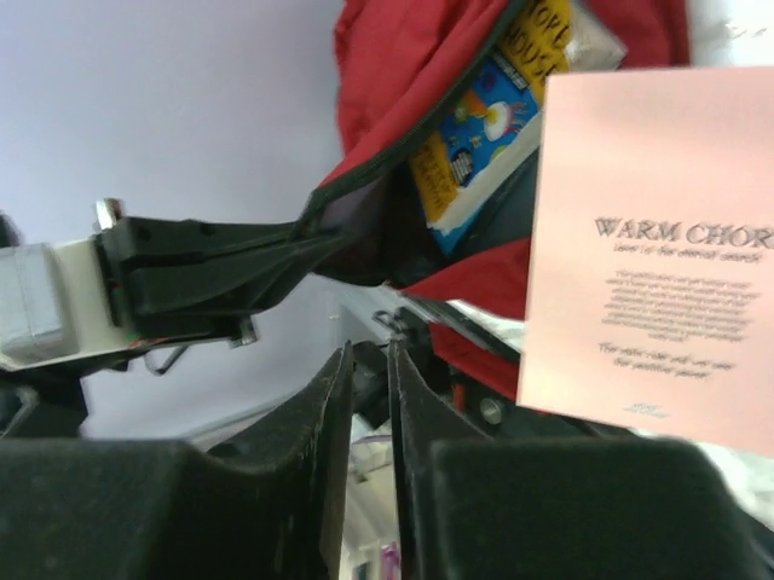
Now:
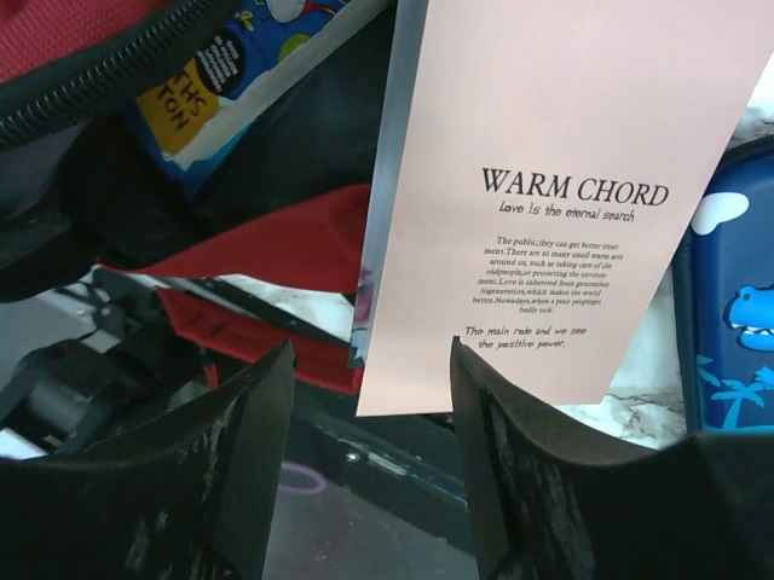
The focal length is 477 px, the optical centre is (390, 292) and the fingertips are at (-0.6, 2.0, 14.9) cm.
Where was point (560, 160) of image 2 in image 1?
[665, 211]
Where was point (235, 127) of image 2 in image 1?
[472, 206]
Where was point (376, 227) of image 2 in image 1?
[531, 263]
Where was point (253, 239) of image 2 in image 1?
[467, 275]
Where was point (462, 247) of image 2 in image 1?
[586, 277]
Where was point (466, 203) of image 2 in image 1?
[585, 245]
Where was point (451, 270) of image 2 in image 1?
[579, 294]
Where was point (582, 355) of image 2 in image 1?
[732, 393]
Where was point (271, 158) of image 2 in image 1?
[497, 227]
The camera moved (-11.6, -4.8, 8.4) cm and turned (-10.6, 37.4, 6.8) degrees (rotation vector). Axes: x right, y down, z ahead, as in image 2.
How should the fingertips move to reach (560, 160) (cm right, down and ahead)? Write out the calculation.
In image 1: (665, 211)
Lens distortion: small
Without the rotation = (665, 211) rotated by (10.6, -37.4, -6.8) degrees = (317, 118)
Disparity in x = 317 − 560 = -243 px
Pixels from centre = 317 − 390 = -73 px
Depth = (focal length × move right − pixels from centre × move ahead) ÷ disparity = (477 × (-11.6) − (-73) × 8.4) ÷ (-243) = (-5533.2 − (-613.2)) ÷ (-243) = -4920 ÷ (-243) = 20.2 cm
Right of the camera = (x − centre x) × depth ÷ focal length = (560 − 390) × 20.2 ÷ 477 = 7.2 cm
Down from the camera = (y − centre y) × depth ÷ focal length = (160 − 292) × 20.2 ÷ 477 = -5.6 cm
From the fingertips = (right, down, depth) − fingertips = (7.2, -5.6, 20.2) − (-0.6, 2.0, 14.9) = (7.8, -7.6, 5.3) cm
Between the fingers? no
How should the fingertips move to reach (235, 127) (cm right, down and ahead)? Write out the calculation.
In image 1: (472, 206)
Lens distortion: small
Without the rotation = (472, 206) rotated by (10.6, -37.4, -6.8) degrees = (115, 101)
Disparity in x = 115 − 235 = -120 px
Pixels from centre = 115 − 390 = -275 px
Depth = (focal length × move right − pixels from centre × move ahead) ÷ disparity = (477 × (-11.6) − (-275) × 8.4) ÷ (-120) = (-5533.2 − (-2310)) ÷ (-120) = -3223.2 ÷ (-120) = 26.9 cm
Right of the camera ≈ -8.8 cm
Down from the camera ≈ -9.4 cm
From the fingertips = (right, down, depth) − fingertips = (-8.8, -9.4, 26.9) − (-0.6, 2.0, 14.9) = (-8.2, -11.4, 12.0) cm
Between the fingers? no
